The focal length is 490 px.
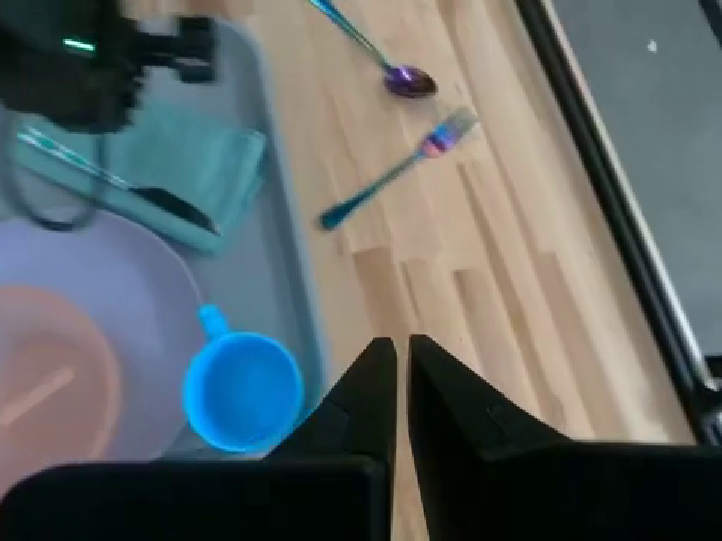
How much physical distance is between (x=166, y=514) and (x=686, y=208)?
188.2 centimetres

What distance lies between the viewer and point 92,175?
47.0 centimetres

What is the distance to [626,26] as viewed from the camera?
1.752 m

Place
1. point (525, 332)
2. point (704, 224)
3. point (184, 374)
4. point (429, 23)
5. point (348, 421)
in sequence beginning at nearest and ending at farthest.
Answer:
point (348, 421) → point (184, 374) → point (525, 332) → point (429, 23) → point (704, 224)

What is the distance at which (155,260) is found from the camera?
44.3 centimetres

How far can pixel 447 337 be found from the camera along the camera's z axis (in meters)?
0.479

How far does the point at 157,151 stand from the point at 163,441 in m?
0.276

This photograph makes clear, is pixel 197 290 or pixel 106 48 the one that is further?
pixel 197 290

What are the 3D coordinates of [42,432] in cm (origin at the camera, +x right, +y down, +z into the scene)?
(-27.1, 13.8, 40.6)

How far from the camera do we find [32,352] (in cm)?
41.9

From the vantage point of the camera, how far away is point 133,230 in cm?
44.0

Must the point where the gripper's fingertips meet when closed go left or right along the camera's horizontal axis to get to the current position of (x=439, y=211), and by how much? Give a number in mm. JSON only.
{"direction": "right", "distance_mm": 74}

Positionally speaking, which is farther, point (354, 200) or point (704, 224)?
point (704, 224)

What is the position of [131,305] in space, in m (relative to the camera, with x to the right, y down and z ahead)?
(-0.211, 0.033, 0.444)

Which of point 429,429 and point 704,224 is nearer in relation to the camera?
point 429,429

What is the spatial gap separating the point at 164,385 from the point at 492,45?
1.660 feet

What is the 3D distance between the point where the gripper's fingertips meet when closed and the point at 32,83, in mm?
277

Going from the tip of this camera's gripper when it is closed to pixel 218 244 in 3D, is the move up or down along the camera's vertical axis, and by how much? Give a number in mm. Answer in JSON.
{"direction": "up", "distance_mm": 44}

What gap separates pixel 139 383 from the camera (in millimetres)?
425

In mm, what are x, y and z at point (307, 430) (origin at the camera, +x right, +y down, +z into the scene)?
(-7, 21, 63)

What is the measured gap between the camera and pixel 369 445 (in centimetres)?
5.9

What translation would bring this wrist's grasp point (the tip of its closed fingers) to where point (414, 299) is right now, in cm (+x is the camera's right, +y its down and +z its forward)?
(4.4, 1.0, 37.5)

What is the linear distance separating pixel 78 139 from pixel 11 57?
9.69 inches

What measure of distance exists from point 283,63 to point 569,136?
32.7cm

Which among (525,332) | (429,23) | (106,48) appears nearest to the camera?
(106,48)

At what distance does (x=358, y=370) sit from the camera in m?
0.084

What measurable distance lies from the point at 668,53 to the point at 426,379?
2.125 meters
